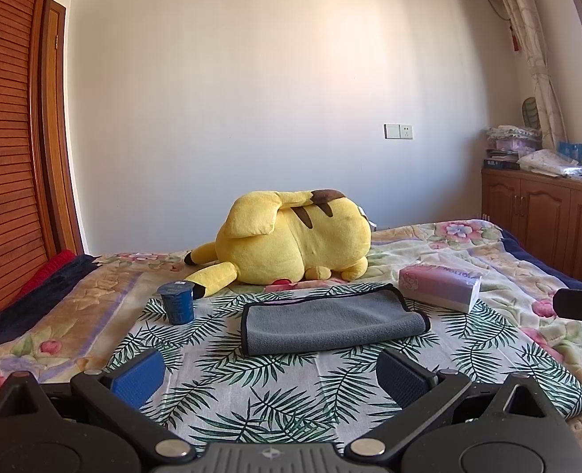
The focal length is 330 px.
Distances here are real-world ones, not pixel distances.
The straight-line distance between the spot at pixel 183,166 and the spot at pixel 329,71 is 1.0 metres.
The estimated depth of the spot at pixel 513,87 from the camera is 1.7 metres.
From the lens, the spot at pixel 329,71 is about 1.7 metres away.
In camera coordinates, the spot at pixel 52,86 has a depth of 1.4 metres.
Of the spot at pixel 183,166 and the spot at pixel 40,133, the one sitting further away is the spot at pixel 183,166.
